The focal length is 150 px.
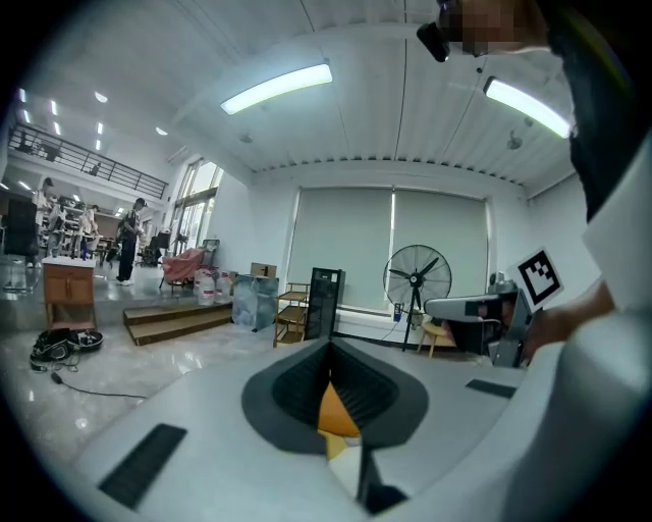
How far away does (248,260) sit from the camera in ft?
9.087

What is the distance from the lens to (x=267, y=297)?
2255mm

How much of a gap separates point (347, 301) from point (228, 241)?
2726mm

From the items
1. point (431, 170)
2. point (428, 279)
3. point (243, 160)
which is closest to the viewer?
point (428, 279)

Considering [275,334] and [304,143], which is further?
[304,143]

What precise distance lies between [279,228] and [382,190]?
194.5 centimetres

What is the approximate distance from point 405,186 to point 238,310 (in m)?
3.355

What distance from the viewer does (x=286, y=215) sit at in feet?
8.699

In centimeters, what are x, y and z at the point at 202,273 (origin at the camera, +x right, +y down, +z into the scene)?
(-209.0, 16.1, 215.7)

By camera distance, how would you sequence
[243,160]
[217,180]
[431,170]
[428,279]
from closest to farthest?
[428,279] → [431,170] → [243,160] → [217,180]

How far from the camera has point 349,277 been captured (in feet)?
8.168

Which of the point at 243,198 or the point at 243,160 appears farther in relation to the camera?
the point at 243,198

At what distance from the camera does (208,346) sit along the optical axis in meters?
1.363

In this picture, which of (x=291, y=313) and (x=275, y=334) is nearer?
(x=275, y=334)

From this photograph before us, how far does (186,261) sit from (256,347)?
2.009m

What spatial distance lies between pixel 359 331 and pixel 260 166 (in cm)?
351.5

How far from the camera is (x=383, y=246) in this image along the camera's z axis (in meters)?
2.385

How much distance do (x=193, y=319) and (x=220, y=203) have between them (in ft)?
9.154

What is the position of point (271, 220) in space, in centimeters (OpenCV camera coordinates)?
(-104.1, -81.2, 272.1)

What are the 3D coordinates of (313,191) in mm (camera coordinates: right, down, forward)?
(-268, -1400, 2773)

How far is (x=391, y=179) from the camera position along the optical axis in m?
2.250

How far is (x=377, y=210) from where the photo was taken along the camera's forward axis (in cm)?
244.3

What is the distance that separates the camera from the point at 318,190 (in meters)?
2.747
